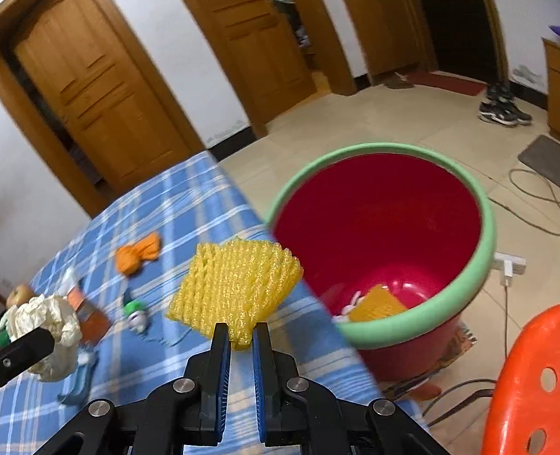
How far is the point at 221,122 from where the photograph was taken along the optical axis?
180.0 centimetres

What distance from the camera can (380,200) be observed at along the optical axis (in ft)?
1.187

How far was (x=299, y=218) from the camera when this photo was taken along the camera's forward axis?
35.0 cm

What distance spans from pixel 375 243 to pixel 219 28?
6.358 ft

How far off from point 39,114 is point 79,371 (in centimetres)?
207.0

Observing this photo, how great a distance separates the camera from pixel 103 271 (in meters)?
0.325

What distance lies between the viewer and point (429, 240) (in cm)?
35.5

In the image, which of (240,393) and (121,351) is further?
(121,351)

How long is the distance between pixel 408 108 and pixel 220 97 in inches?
49.77

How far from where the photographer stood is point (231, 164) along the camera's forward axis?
182.3 cm

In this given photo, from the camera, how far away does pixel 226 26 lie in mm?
1667

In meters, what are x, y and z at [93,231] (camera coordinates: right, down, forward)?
(-0.357, -0.002, 0.447)

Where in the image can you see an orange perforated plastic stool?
(540,401)

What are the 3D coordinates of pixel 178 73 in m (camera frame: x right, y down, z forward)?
(-0.609, -1.019, 1.504)

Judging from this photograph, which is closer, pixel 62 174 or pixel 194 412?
pixel 194 412

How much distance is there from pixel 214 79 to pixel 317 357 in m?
1.874

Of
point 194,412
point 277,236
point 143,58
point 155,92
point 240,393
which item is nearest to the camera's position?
point 194,412

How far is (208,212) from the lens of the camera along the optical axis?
1.073 ft
